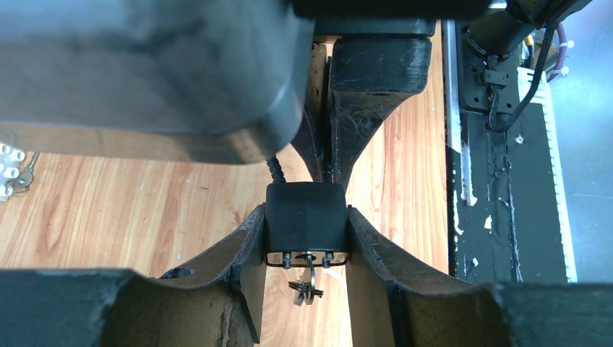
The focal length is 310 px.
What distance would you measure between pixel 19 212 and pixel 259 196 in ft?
0.673

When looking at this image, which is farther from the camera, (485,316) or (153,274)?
(153,274)

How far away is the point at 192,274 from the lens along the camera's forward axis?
7.1 cm

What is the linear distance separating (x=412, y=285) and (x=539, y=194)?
349 millimetres

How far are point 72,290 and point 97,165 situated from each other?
308 millimetres

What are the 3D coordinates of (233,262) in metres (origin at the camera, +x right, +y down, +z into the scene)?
(-0.021, 0.023, 0.082)

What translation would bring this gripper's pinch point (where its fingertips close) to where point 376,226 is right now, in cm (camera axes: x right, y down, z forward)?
(6.4, 3.1, 15.4)

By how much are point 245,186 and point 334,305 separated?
0.136m

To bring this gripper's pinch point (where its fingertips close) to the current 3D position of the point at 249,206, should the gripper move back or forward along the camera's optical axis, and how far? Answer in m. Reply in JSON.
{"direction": "forward", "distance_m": 0.144}

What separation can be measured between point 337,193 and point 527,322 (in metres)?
0.099

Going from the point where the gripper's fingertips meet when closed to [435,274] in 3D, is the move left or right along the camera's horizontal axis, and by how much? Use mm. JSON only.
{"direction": "right", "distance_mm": 31}

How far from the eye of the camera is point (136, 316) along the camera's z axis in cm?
3.7

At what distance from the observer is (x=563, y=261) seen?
0.315 m

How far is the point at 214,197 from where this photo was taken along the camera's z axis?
292mm

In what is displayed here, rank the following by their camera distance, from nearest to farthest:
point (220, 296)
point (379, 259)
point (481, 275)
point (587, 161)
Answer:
point (220, 296) → point (379, 259) → point (481, 275) → point (587, 161)

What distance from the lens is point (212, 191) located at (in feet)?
0.962

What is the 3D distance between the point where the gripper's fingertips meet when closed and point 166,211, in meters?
0.187

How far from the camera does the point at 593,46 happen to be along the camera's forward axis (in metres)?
0.407

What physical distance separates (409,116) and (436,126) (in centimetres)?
3.2

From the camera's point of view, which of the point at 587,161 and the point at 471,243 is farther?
the point at 587,161

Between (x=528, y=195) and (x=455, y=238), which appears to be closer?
(x=455, y=238)

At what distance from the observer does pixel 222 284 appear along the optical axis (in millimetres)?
63

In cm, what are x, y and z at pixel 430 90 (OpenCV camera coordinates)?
(13.6, -9.9, 35.8)

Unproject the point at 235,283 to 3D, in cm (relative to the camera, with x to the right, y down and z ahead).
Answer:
(-1.8, 2.5, 7.2)

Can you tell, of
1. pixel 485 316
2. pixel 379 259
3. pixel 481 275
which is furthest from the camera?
pixel 481 275

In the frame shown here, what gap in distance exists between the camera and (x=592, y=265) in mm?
318

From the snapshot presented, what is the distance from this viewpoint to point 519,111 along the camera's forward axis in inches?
12.90
